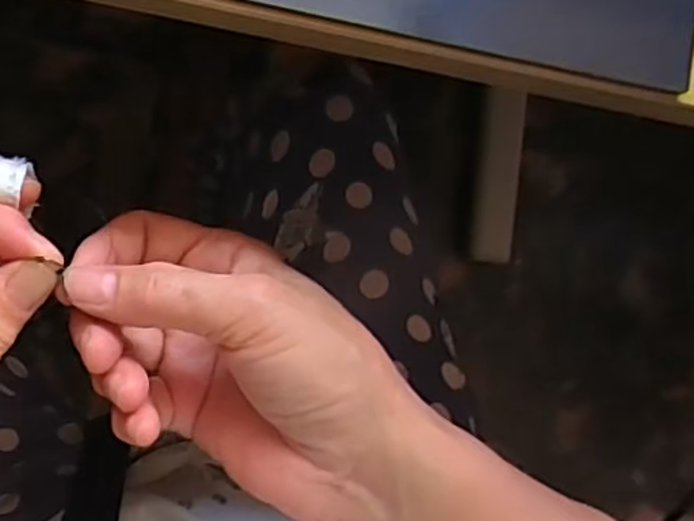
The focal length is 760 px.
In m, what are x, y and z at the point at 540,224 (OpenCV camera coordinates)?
(0.269, -0.054, 1.223)

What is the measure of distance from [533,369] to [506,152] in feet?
1.003

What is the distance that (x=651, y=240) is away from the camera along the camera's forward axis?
3.880ft

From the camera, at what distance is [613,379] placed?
1.206m

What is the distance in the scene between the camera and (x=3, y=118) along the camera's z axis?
0.978 meters

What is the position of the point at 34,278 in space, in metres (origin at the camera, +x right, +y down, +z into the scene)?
(-0.101, 0.006, 0.231)

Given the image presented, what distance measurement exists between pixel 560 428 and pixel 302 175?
78.0 centimetres

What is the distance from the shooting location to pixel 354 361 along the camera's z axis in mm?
244

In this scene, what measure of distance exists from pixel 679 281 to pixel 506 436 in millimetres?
329

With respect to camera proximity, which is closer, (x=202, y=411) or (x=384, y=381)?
(x=384, y=381)

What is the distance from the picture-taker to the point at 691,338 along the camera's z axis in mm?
1220

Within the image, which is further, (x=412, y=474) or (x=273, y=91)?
(x=273, y=91)

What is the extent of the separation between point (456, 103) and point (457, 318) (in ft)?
0.972

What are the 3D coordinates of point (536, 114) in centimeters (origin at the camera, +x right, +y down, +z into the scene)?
(25.4, -20.9, 118.1)

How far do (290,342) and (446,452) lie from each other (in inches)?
2.48

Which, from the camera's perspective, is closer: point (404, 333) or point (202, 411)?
point (202, 411)

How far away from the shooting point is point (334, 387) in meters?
0.241

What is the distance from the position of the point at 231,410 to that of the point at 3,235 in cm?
10.1

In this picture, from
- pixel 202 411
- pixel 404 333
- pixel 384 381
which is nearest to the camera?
pixel 384 381

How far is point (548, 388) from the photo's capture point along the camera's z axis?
3.812 feet

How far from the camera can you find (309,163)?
0.525 metres

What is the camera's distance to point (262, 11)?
0.696 ft

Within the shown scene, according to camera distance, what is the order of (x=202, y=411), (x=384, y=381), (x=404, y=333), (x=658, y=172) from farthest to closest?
(x=658, y=172)
(x=404, y=333)
(x=202, y=411)
(x=384, y=381)
